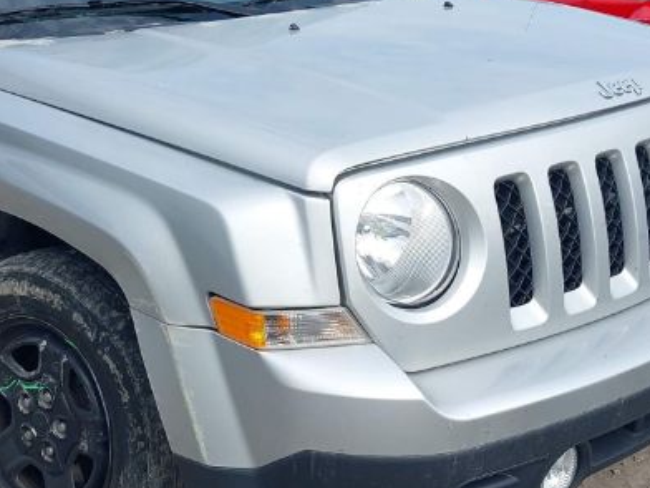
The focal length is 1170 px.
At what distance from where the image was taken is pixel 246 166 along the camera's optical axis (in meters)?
2.25

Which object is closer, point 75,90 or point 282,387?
point 282,387

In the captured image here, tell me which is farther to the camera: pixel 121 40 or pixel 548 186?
pixel 121 40

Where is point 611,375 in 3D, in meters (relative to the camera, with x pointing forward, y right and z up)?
(2.43, 0.57, -0.26)

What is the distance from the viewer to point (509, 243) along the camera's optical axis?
2.42 meters

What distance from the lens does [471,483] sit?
7.76 feet

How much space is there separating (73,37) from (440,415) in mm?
1418

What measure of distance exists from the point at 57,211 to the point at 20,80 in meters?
0.40

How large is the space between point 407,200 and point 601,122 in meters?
0.57

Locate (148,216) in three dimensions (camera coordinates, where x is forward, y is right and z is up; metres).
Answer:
(2.33, -0.35, 0.05)

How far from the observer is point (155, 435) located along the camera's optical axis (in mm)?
2506

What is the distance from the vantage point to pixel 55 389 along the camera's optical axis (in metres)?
2.73

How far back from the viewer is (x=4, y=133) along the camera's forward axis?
270 centimetres

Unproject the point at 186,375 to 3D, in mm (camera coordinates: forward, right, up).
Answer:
(2308, -273, -258)

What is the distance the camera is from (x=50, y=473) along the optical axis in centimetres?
283

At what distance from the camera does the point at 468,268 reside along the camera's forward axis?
7.61ft

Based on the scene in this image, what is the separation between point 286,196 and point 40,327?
2.77ft

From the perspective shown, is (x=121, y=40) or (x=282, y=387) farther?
(x=121, y=40)

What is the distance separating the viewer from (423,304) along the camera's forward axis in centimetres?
231

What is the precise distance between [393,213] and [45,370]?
98 centimetres

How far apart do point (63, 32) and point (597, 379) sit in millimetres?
1571
